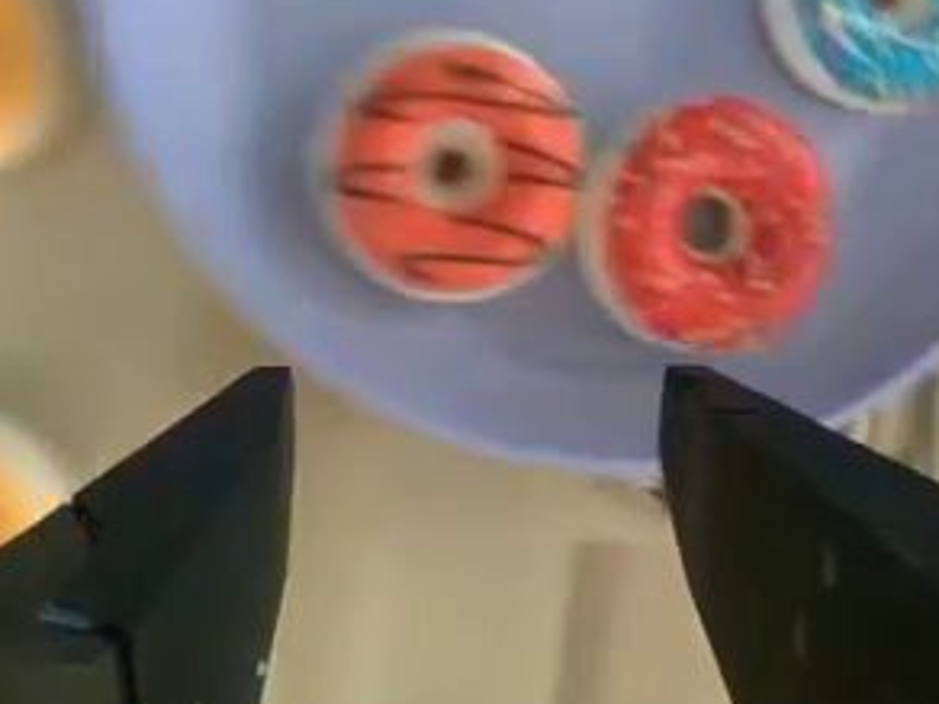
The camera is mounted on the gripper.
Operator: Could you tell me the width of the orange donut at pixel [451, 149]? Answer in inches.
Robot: 1.9in
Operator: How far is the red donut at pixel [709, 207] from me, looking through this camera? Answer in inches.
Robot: 7.8in
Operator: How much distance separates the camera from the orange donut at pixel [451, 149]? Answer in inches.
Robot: 7.5in
